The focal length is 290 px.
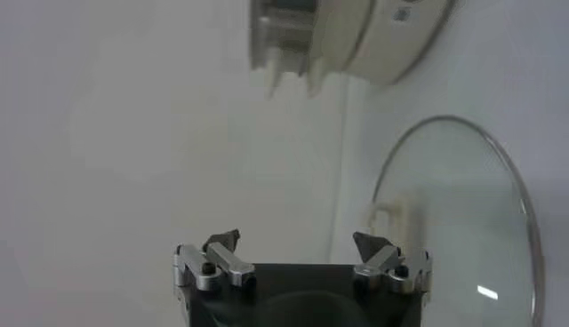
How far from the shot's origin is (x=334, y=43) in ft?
1.151

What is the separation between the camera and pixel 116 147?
672 millimetres

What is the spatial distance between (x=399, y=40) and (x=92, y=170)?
0.682 meters

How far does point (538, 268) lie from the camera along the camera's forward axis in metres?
0.201

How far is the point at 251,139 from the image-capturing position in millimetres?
699

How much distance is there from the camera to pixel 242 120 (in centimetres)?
69.8

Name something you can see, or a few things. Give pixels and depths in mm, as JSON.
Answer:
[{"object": "cover", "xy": [462, 204], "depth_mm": 277}]

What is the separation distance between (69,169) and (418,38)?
0.742m

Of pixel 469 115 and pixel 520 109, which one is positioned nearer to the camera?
pixel 520 109

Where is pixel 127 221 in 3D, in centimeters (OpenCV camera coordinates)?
(-36.6, 13.1, 67.1)

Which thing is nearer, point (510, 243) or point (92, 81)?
point (510, 243)

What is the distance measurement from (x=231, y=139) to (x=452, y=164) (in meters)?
0.500

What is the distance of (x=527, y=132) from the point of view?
22.1cm

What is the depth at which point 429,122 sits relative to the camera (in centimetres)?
34.4

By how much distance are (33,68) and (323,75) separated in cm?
68.4

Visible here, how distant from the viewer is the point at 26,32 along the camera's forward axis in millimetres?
652

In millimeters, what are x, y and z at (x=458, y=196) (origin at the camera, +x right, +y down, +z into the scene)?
(169, 31, 285)

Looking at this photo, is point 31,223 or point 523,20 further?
point 31,223
